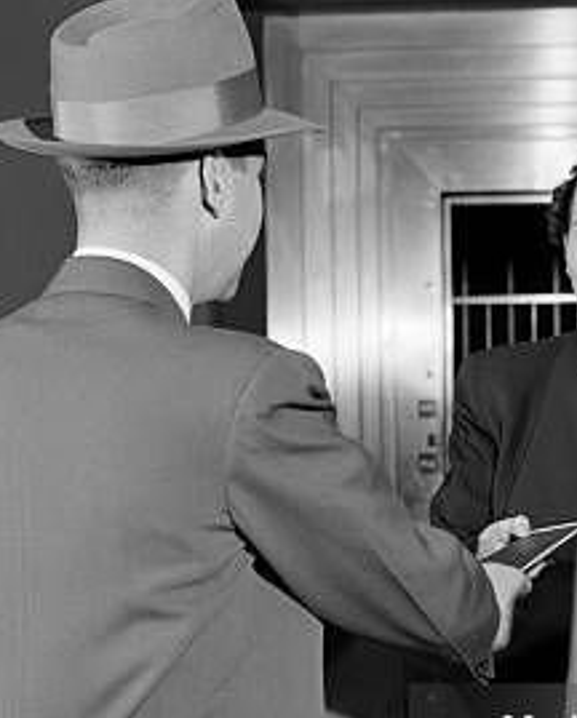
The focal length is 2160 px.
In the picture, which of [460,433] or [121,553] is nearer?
[121,553]

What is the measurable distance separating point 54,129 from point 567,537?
60 centimetres

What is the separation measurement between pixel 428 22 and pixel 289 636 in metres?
3.47

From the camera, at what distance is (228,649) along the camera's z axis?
65.1 inches

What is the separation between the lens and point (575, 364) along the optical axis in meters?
2.80

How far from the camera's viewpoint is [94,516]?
1628 mm

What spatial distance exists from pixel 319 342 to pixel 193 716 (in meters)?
3.42

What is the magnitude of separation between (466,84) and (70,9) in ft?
3.00

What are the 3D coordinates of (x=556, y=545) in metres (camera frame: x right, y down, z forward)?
(0.25, 0.17, 1.98)

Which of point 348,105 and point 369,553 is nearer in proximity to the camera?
point 369,553

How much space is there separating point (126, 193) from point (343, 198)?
3.32 m

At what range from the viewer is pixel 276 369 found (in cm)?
164

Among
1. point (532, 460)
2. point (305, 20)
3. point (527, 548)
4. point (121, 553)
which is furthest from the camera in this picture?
point (305, 20)

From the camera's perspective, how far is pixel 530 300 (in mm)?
4993

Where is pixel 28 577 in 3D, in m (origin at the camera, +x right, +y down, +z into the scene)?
(-0.20, 0.17, 1.65)

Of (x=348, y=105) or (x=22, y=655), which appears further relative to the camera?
(x=348, y=105)

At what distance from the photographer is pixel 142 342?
5.44 feet

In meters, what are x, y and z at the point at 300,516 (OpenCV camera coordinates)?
(0.01, 0.12, 1.63)

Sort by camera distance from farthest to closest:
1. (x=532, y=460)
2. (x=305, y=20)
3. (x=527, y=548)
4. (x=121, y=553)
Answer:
1. (x=305, y=20)
2. (x=532, y=460)
3. (x=527, y=548)
4. (x=121, y=553)

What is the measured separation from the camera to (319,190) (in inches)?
199

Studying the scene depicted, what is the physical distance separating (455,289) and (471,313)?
68mm

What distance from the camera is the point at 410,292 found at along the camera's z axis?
16.5 ft

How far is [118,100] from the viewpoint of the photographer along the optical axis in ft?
5.72
